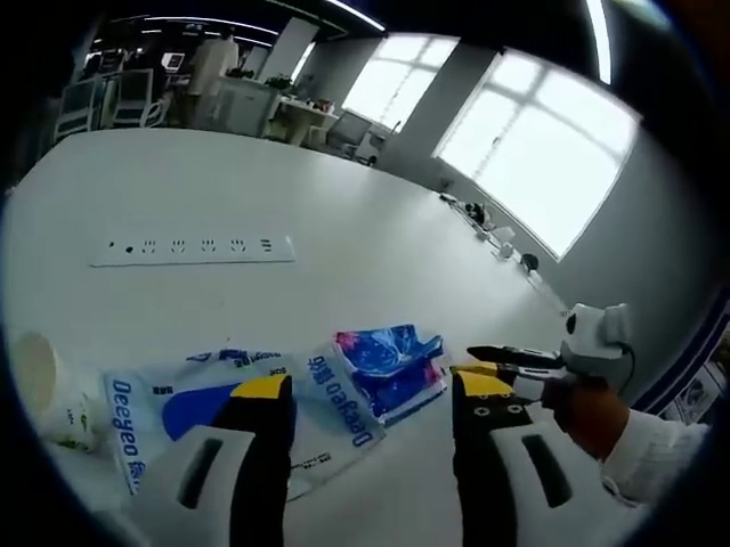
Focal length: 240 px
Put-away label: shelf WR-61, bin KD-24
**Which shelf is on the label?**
Shelf WR-61

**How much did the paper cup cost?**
Can't tell from the photo.

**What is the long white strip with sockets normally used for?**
It is used to plug in and power electrical devices.

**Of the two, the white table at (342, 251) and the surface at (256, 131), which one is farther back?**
surface at (256, 131)

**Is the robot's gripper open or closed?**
The gripper is open, with its two fingers apart.

